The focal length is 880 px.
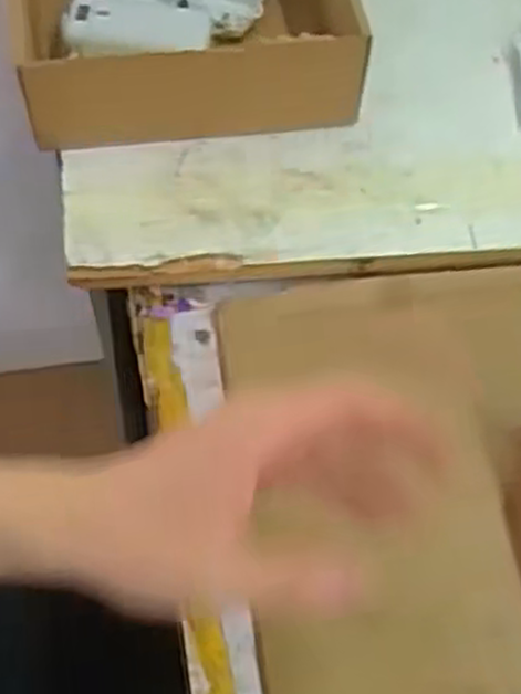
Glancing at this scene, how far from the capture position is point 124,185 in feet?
1.813

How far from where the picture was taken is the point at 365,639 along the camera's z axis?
420 mm

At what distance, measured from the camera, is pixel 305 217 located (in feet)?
1.786

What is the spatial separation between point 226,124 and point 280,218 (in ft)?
0.235

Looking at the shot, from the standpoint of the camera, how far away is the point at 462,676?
41.4 centimetres

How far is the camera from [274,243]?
53.0cm

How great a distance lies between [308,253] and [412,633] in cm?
22.7

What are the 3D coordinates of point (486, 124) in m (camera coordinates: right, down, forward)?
(0.150, -0.147, 0.586)

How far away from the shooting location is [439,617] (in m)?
0.426

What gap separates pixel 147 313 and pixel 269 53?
16.6 cm

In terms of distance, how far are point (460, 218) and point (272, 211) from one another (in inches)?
4.62

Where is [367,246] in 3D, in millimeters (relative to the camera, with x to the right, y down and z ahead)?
(65, -60, 535)

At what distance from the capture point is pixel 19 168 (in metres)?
0.712

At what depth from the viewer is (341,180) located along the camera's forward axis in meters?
0.561

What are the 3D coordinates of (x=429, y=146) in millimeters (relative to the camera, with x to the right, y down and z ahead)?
(111, -130, 577)

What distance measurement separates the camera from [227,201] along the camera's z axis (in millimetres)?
550
